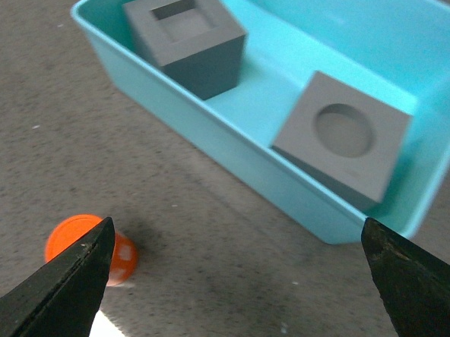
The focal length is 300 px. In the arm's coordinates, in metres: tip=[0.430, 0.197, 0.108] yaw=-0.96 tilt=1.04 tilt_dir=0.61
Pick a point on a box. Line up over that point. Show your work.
Box: at (310, 22)
Where the gripper would land: (210, 289)
Offset right in the picture ≈ 0.121 m
Offset up in the picture ≈ 0.309 m
Picture right, in the arm's axes = (cos(yaw), sin(yaw)) = (cos(-0.96), sin(-0.96)) = (0.574, -0.819)
Picture up, in the arm's axes = (-sin(yaw), cos(yaw)) = (0.819, 0.574)
Move = offset right * picture right + offset up * picture up = 0.121 * (0.574, -0.819) + 0.309 * (0.819, 0.574) = (0.323, 0.078) m
Goal = tip + move = (0.430, 0.197) + (0.323, 0.078) = (0.753, 0.275) m
Distance to move = sqrt(0.323^2 + 0.078^2) = 0.332 m
Lined up to begin with (within 0.02 m)? 0.332 >= 0.02, so no
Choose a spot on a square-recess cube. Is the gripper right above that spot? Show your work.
Square-recess cube: at (187, 35)
Where the gripper would land: (210, 289)
Offset right in the picture ≈ -0.028 m
Offset up in the picture ≈ 0.223 m
Picture right, in the arm's axes = (cos(yaw), sin(yaw)) = (cos(-0.96), sin(-0.96)) = (0.574, -0.819)
Picture up, in the arm's axes = (-sin(yaw), cos(yaw)) = (0.819, 0.574)
Move = offset right * picture right + offset up * picture up = -0.028 * (0.574, -0.819) + 0.223 * (0.819, 0.574) = (0.167, 0.151) m
Goal = tip + move = (0.430, 0.197) + (0.167, 0.151) = (0.597, 0.348) m
Distance to move = sqrt(0.167^2 + 0.151^2) = 0.225 m
Lined up (within 0.02 m)? 0.225 >= 0.02, so no
